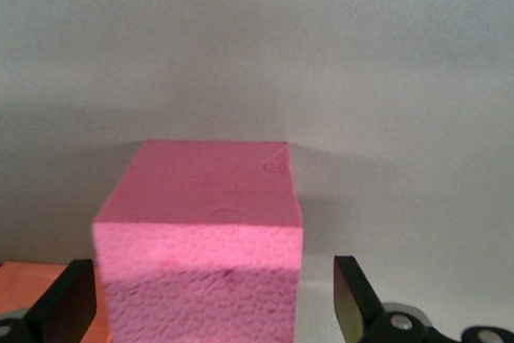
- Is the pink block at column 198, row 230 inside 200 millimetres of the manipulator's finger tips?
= Yes
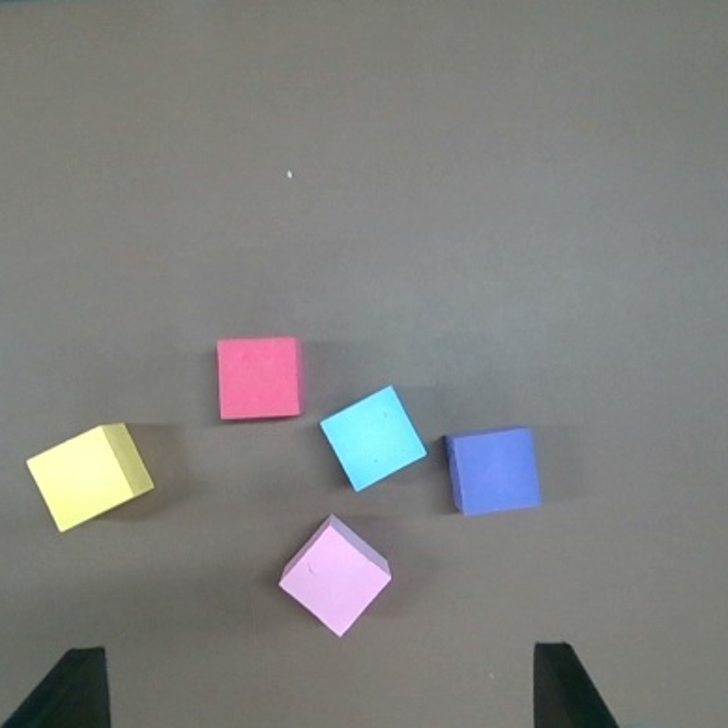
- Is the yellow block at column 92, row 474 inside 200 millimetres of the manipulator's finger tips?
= No
